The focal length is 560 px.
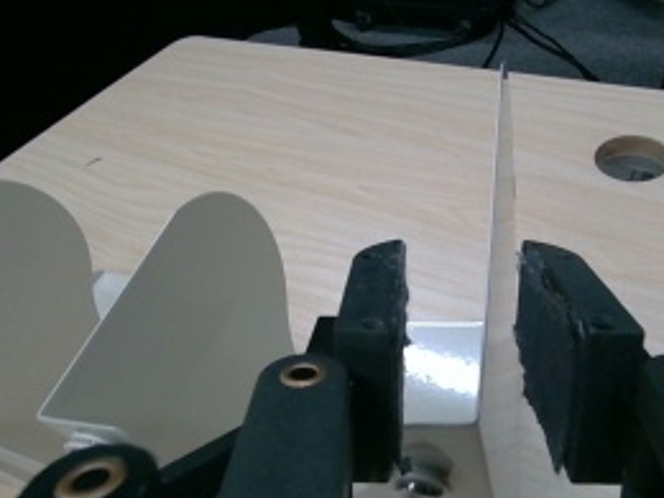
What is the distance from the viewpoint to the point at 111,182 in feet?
1.667

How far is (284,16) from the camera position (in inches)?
64.72

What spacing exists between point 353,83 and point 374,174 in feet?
0.465

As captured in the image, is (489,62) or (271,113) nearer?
(271,113)

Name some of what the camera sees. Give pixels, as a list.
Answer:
- thin plate (499,261)

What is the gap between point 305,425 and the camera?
62 millimetres

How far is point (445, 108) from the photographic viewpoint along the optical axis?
45.0 cm

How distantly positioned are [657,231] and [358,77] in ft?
1.022

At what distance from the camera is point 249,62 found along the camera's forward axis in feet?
1.979

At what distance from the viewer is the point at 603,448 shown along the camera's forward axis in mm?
74

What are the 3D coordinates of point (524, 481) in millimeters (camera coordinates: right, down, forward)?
(86, 104, 237)

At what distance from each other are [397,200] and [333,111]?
142mm

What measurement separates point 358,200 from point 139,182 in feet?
0.672

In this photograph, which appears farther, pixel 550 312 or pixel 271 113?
pixel 271 113

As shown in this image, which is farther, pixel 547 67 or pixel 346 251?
pixel 547 67

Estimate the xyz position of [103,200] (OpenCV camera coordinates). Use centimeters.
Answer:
(-18.7, -4.0, 49.2)

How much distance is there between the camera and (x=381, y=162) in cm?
42.3

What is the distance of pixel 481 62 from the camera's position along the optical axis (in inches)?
64.36
